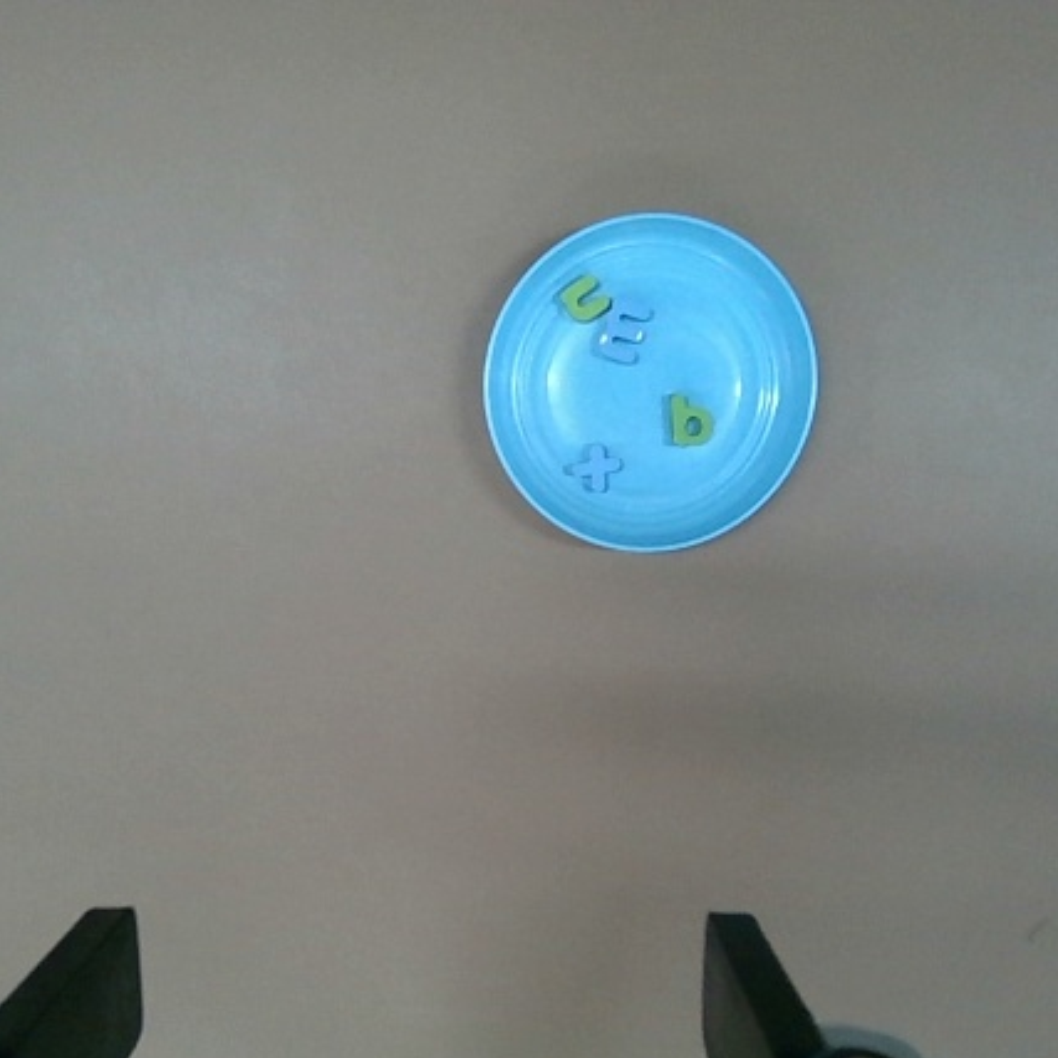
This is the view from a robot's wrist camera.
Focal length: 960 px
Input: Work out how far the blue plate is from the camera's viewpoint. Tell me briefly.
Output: In this image, the depth of the blue plate is roughly 59.6 centimeters.
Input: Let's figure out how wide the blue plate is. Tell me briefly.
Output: The width of the blue plate is 19.8 centimeters.
